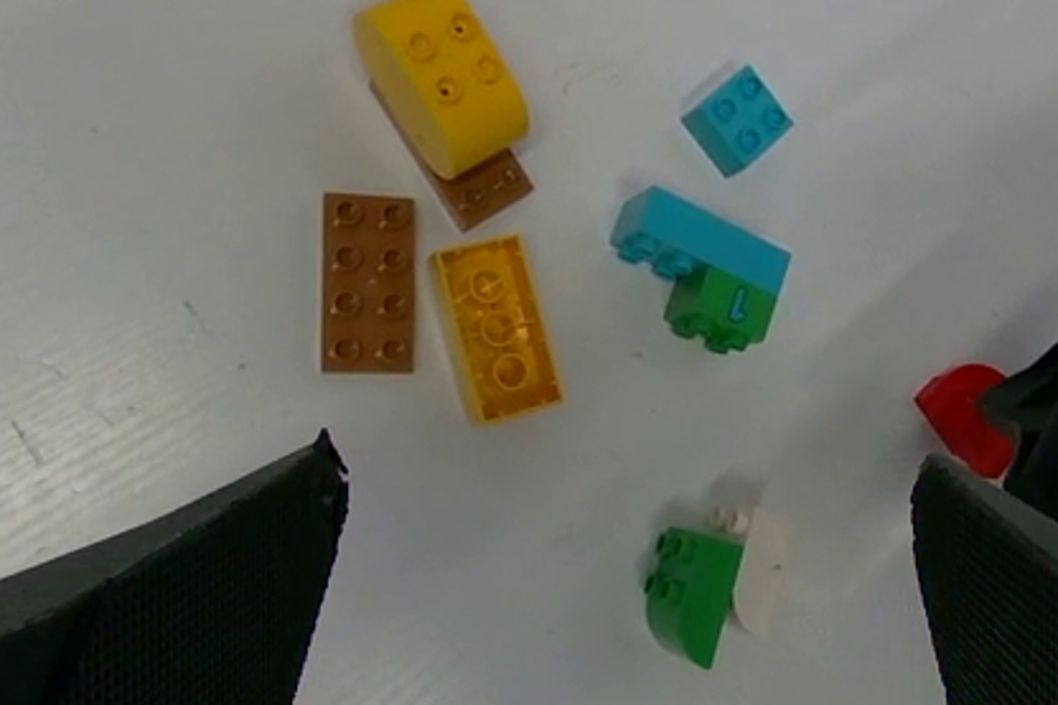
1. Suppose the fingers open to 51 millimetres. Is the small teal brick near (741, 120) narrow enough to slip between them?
Yes.
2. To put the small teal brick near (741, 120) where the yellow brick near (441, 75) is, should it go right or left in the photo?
Left.
